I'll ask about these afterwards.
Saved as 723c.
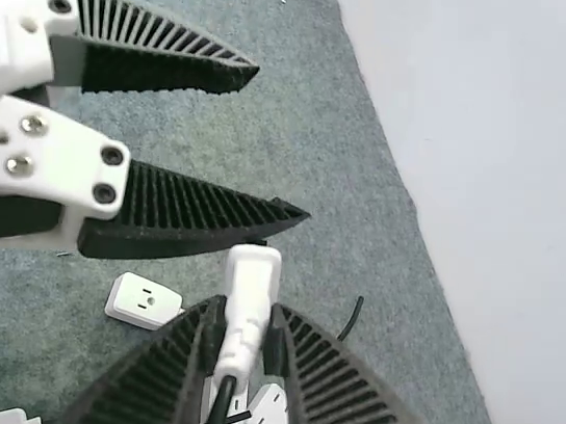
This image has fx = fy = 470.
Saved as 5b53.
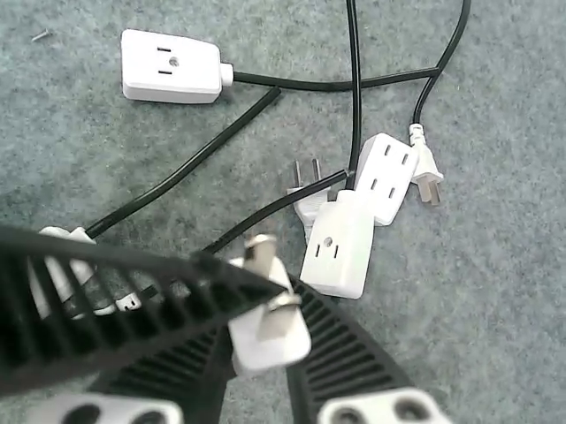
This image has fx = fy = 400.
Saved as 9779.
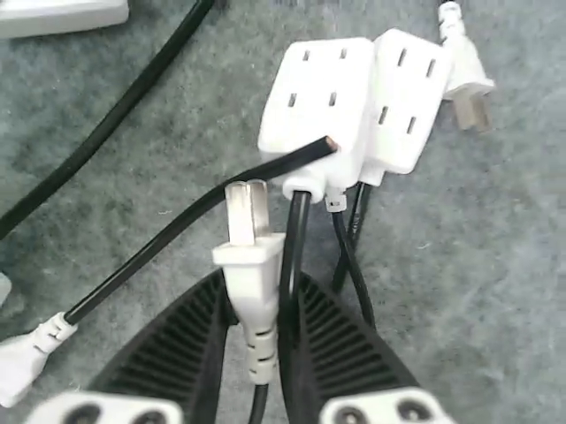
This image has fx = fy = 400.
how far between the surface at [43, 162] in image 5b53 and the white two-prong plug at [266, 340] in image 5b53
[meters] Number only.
0.172
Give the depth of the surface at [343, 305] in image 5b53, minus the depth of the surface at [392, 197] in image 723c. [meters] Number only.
-0.321
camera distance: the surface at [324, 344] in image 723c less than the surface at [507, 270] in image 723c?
Yes.
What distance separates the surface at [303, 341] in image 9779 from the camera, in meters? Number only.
0.095
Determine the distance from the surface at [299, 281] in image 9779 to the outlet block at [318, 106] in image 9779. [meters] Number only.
0.053
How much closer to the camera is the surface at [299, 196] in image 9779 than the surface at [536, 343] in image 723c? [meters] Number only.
0.329
